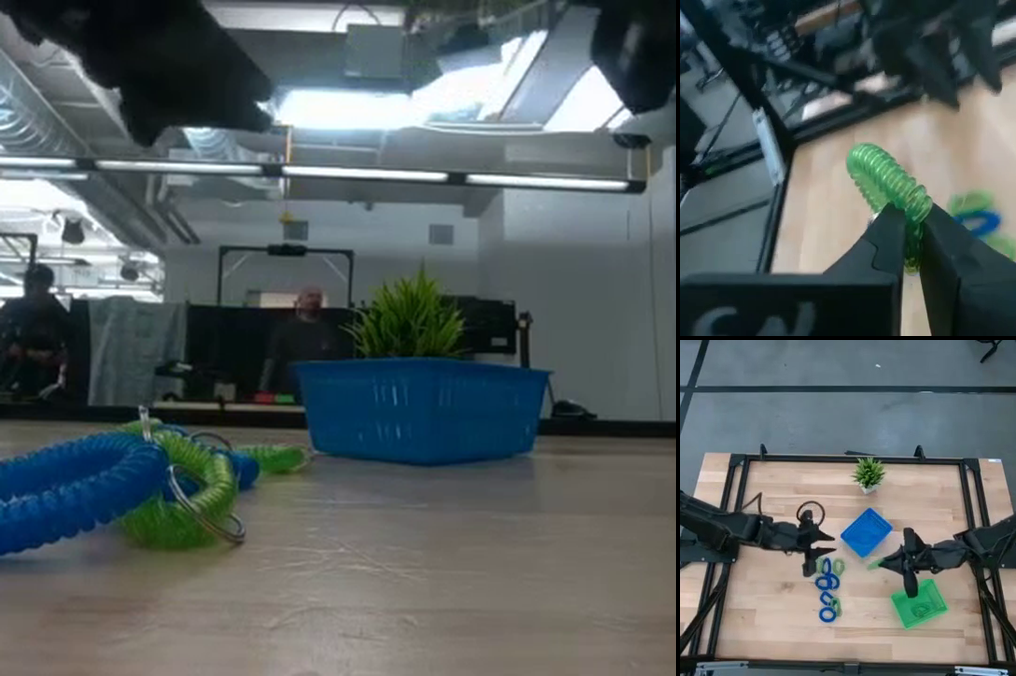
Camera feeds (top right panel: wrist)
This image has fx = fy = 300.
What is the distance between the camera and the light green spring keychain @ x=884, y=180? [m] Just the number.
0.104
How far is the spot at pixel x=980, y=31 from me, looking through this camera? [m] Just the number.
0.204
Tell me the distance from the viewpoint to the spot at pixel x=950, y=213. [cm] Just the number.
37.1
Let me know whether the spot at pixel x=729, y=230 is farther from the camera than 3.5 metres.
no
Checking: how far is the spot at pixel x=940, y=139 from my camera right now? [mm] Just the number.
481
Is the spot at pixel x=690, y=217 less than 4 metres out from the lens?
yes
